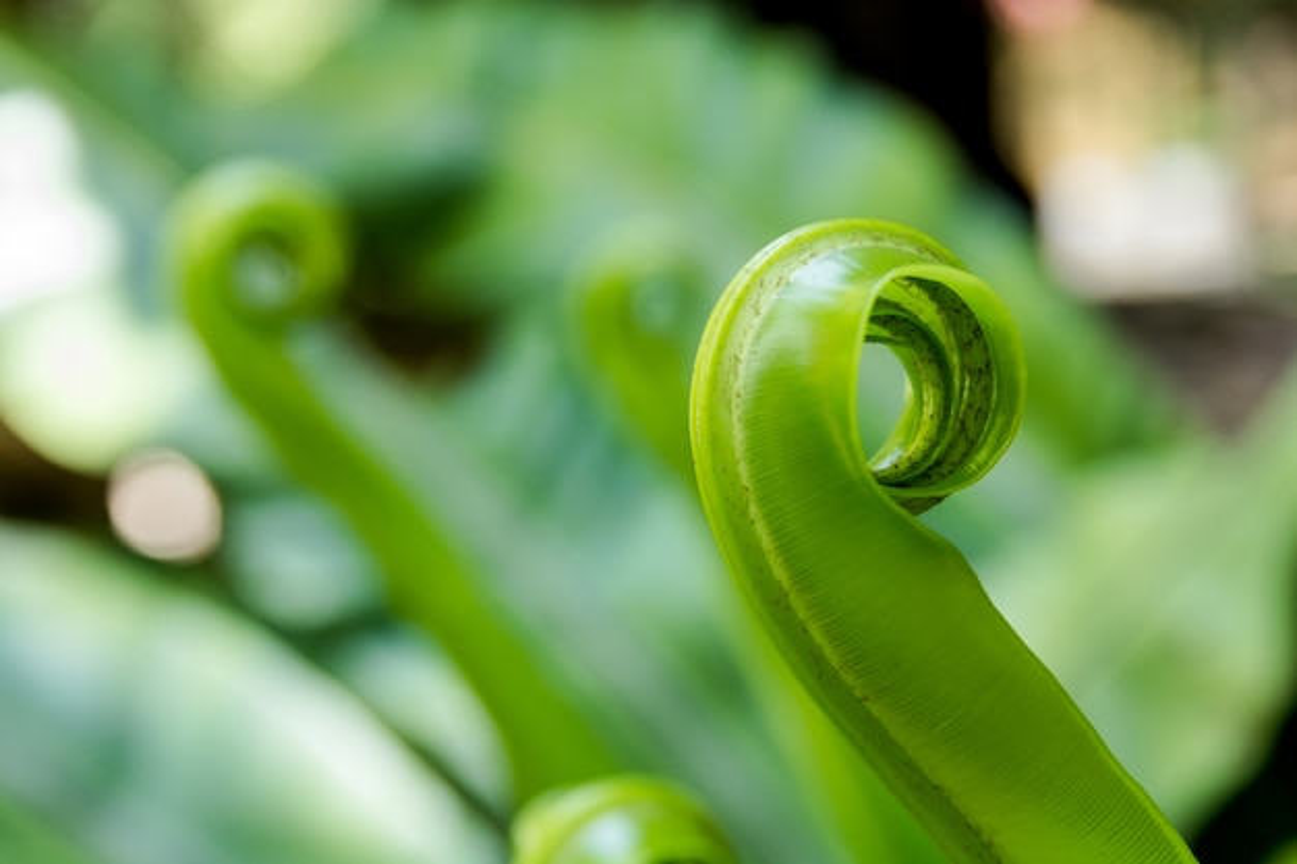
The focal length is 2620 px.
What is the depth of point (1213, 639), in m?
0.523
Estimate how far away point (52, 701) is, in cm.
52.7
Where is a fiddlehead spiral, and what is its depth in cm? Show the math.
Pixel: (421, 562)
Endpoints: (197, 183), (558, 780)
Apparent span = √((558 - 197)² + (780 - 183)²) = 698 px
Real span ≈ 14.0 cm
Depth = focal length × real span / apparent span = 2620 × 14.0 / 698 = 52.6 cm
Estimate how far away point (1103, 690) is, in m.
0.537
